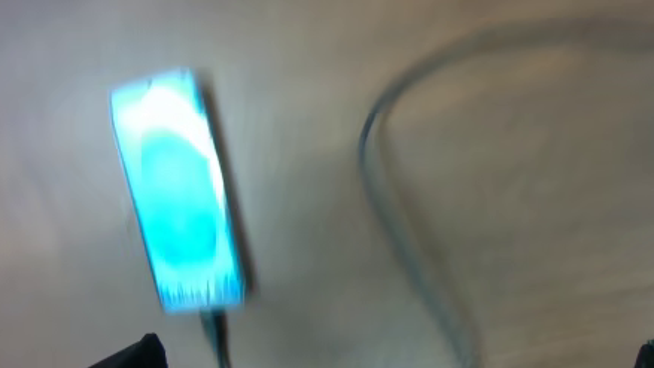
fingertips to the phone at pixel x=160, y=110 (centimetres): 26.9
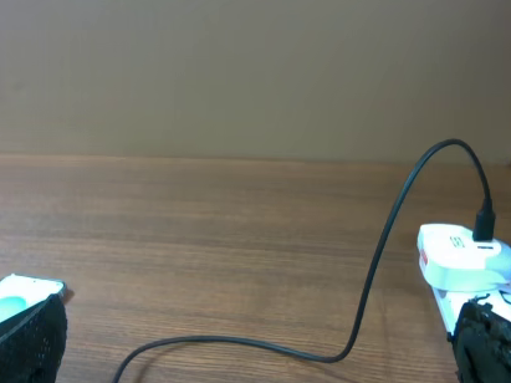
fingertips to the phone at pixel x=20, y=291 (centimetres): 35.7
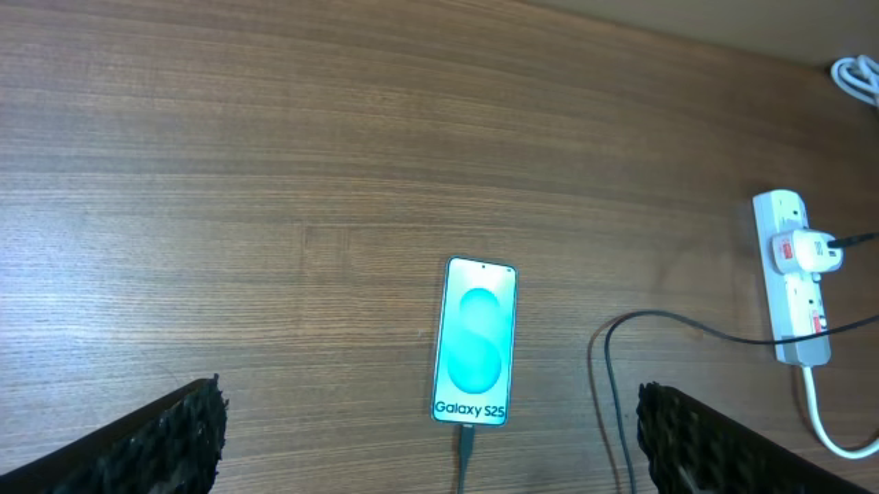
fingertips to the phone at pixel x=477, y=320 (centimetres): 31.5
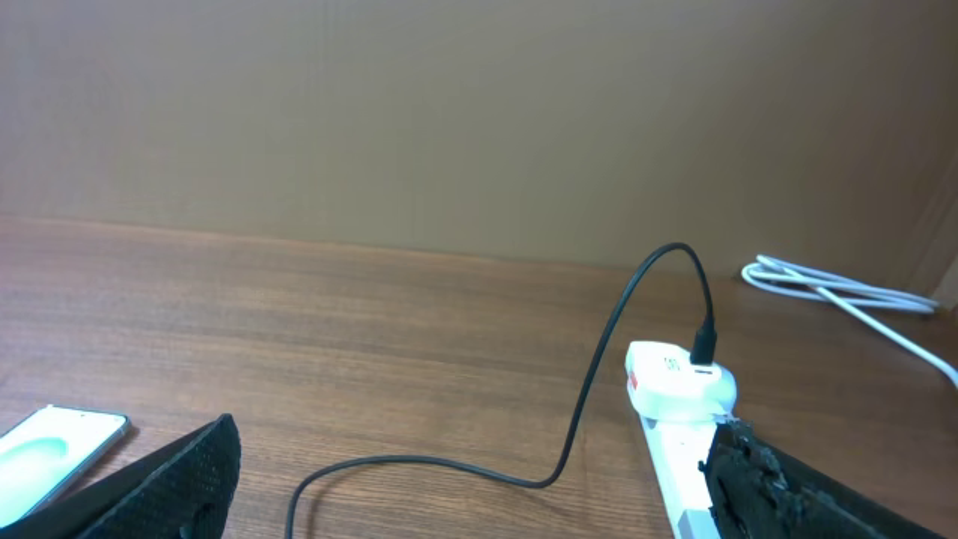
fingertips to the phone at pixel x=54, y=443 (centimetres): 35.2
